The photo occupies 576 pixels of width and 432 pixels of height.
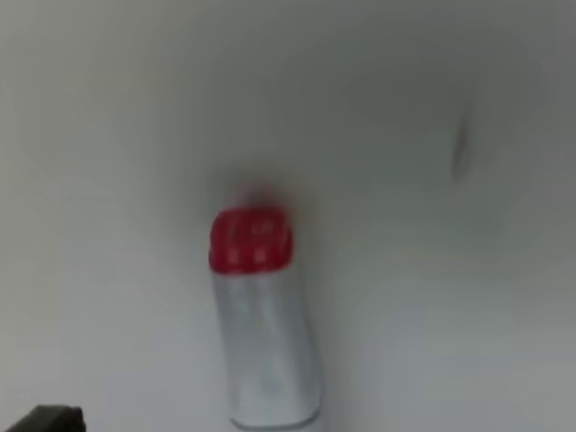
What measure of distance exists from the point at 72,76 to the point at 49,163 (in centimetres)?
1.7

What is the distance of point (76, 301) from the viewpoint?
0.163m

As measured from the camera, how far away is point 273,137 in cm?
14.3

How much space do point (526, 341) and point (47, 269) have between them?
8.9 cm

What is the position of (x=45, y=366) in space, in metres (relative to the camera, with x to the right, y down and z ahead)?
(-0.047, 0.029, 0.170)

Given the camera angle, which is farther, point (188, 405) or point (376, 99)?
point (188, 405)

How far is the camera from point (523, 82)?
13.4cm

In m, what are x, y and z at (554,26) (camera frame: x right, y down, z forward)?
(0.041, -0.029, 0.129)

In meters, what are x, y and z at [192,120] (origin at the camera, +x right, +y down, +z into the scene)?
(-0.016, -0.016, 0.143)

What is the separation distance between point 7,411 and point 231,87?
0.085 meters

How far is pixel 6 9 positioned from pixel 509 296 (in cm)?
9.7

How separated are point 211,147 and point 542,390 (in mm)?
78

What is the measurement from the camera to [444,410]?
0.165m

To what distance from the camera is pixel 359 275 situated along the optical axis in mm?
153

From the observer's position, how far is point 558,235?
14.5cm

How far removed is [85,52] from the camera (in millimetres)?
139

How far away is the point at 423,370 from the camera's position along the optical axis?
161mm

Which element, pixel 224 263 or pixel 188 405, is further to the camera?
pixel 188 405

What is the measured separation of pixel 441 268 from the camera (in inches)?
5.92

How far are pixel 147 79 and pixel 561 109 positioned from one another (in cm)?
6.7

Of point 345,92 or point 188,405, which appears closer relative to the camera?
point 345,92
